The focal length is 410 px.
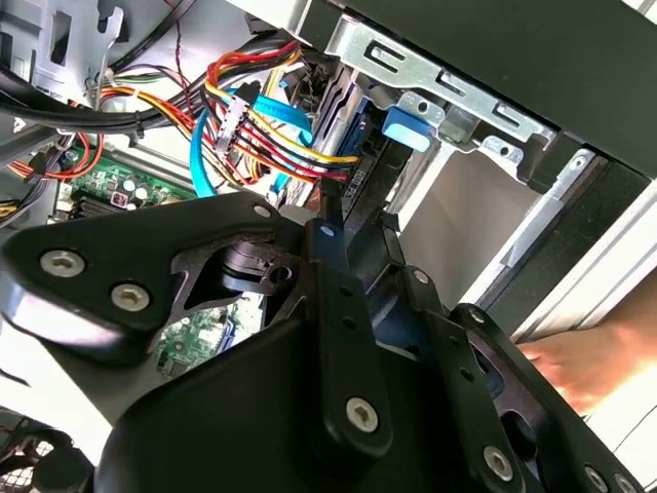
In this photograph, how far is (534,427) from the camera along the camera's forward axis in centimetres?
9.2

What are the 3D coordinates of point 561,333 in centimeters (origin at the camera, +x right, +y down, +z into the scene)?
(23.9, 9.1, 41.1)

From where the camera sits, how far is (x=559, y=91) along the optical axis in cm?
13.0

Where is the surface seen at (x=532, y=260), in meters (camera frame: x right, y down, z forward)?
(0.083, 0.006, 0.162)

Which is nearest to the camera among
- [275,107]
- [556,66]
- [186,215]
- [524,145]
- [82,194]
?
[186,215]

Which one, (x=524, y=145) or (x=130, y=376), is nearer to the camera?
(x=130, y=376)

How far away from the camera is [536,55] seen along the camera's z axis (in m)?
0.124

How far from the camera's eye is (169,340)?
39.5cm

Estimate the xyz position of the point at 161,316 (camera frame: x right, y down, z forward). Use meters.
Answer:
(-0.027, 0.012, 0.067)

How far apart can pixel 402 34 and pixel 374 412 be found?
10.6 centimetres

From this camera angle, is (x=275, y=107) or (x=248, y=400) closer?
(x=248, y=400)

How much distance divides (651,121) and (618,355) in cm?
34.0

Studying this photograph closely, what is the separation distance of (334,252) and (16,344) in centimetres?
7.1

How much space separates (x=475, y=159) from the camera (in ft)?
0.840

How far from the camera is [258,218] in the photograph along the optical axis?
0.108 m

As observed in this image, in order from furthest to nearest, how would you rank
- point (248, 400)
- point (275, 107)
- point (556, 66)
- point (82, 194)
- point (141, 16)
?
point (82, 194) > point (141, 16) > point (275, 107) > point (556, 66) > point (248, 400)

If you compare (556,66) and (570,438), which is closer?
(570,438)

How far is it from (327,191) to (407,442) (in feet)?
0.326

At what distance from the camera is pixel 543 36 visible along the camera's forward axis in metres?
0.122

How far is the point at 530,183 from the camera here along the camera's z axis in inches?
5.92

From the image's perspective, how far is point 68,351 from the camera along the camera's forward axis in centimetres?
6.4

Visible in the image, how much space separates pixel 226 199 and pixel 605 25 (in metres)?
0.124

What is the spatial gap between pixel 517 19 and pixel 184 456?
0.138 m
